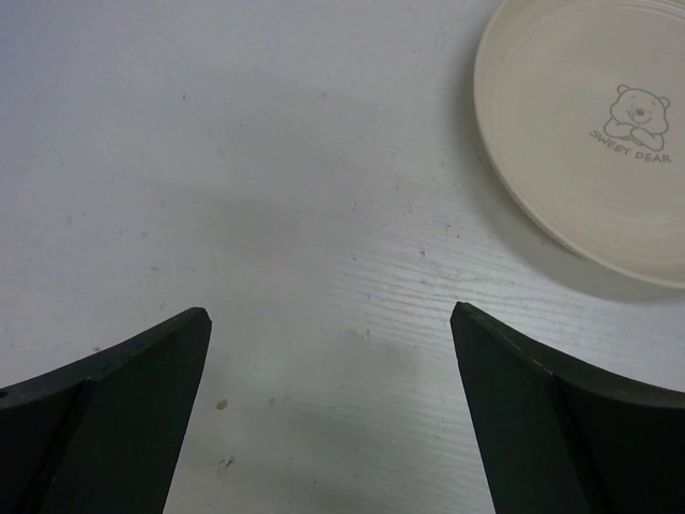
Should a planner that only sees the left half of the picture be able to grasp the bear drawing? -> no
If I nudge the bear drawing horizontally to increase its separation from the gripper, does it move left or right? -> right
